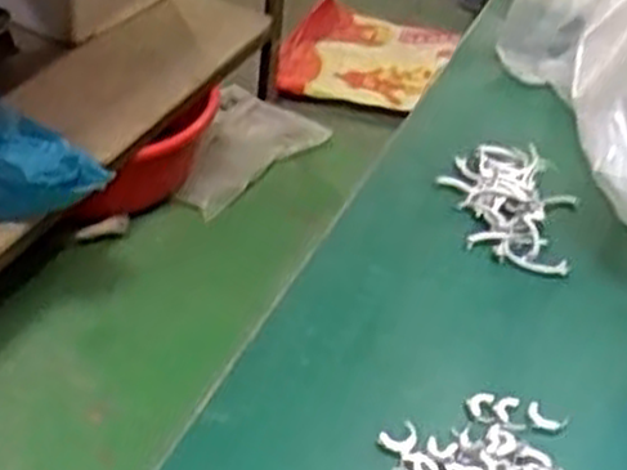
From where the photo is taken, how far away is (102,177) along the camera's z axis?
1304 millimetres

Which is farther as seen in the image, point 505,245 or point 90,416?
point 90,416

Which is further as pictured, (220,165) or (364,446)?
(220,165)

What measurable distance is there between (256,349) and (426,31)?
1.773 meters

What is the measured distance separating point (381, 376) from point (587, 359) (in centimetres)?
9.2

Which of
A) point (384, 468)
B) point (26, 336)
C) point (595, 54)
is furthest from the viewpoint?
point (26, 336)

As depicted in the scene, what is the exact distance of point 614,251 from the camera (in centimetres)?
52.8

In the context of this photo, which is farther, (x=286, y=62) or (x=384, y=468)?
(x=286, y=62)

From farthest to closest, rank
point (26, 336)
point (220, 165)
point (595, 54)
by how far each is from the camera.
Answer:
point (220, 165), point (26, 336), point (595, 54)

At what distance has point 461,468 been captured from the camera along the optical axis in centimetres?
38.6

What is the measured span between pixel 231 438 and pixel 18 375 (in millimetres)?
1027

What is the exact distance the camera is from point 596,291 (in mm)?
494

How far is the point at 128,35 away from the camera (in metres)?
1.715

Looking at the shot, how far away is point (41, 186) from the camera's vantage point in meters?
1.260

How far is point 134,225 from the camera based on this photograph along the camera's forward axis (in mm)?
1624

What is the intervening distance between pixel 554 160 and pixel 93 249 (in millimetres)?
1130

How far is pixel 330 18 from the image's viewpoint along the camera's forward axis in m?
2.363

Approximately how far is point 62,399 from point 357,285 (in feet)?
3.134

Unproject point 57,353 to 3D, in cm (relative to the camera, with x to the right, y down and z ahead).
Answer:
(-35.9, 16.7, 138.2)

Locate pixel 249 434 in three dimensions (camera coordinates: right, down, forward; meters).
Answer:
(-0.025, 0.078, 0.392)

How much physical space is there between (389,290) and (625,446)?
0.380 feet

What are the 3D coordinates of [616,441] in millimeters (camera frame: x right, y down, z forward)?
(117, 81, 413)

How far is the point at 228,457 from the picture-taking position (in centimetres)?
38.2
